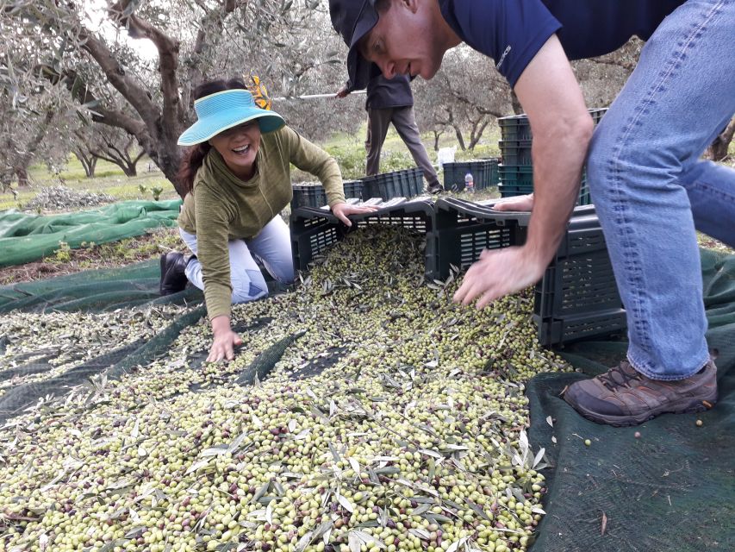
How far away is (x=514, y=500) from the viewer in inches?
60.8

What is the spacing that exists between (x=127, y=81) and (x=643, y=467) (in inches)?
203

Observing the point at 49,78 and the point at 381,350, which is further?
the point at 49,78

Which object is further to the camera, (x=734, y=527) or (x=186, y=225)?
(x=186, y=225)

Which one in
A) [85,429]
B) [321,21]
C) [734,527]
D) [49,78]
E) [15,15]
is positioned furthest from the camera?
[321,21]

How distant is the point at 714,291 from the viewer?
2.95 m

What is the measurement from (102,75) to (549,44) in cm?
543

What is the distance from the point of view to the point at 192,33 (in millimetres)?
5945

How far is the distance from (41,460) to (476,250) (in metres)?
2.29

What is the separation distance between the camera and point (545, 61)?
50.2 inches

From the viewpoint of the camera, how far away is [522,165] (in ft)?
13.1

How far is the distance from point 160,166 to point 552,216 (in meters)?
4.86

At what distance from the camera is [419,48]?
158 centimetres

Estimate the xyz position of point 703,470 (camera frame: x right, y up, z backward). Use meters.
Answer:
(1.01, -0.58, -1.56)

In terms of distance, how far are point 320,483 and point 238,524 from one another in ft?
0.82

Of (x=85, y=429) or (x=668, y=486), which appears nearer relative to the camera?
(x=668, y=486)

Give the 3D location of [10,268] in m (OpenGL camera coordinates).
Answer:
(-3.69, 0.08, -5.39)

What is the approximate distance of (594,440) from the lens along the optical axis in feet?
5.66

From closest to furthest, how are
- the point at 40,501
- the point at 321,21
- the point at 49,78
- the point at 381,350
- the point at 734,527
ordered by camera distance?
the point at 734,527 < the point at 40,501 < the point at 381,350 < the point at 49,78 < the point at 321,21

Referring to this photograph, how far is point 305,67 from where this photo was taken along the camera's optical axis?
5965mm

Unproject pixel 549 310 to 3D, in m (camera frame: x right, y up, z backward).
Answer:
(0.78, -0.15, -2.23)

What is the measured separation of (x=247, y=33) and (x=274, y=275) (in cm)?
213

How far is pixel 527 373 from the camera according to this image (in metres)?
2.20
